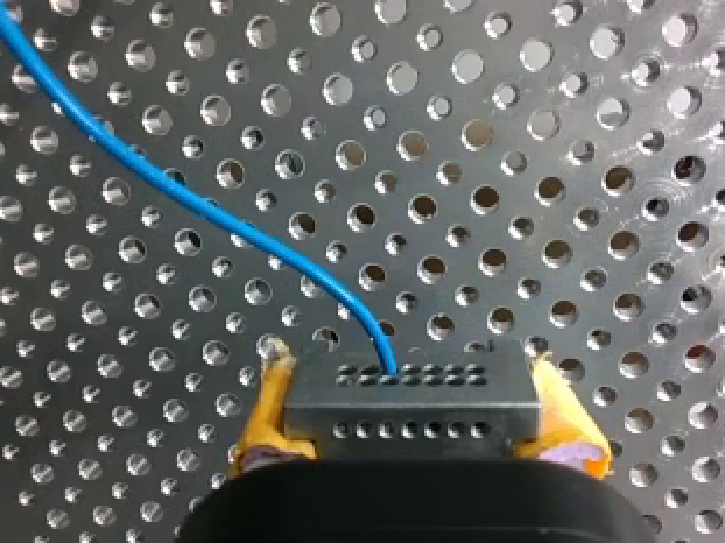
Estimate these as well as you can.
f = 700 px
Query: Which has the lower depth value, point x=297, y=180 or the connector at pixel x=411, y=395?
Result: connector at pixel x=411, y=395
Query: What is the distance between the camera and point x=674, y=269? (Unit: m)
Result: 0.214
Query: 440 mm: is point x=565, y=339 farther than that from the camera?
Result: Nope.
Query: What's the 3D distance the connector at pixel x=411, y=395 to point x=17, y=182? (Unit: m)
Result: 0.184
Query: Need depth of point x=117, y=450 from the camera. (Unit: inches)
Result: 10.5
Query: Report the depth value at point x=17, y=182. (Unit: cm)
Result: 24.4
